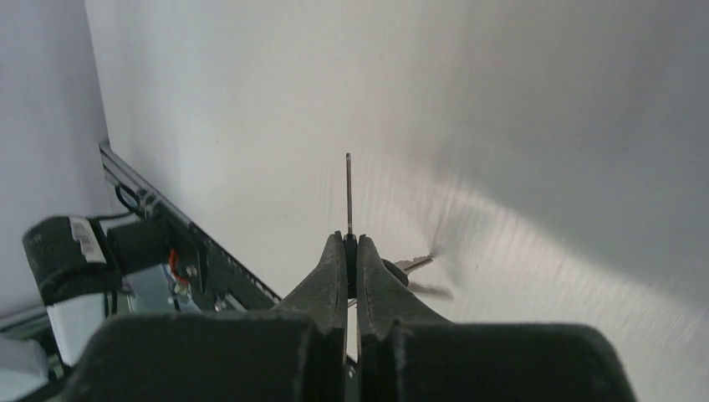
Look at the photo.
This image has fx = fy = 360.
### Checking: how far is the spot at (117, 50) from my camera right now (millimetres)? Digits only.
470

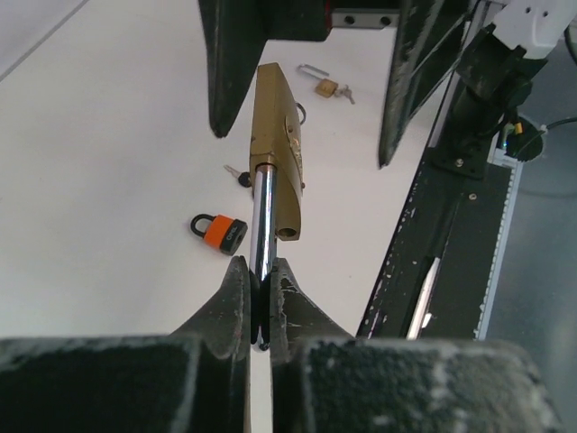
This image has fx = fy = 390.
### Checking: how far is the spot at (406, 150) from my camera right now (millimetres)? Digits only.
577

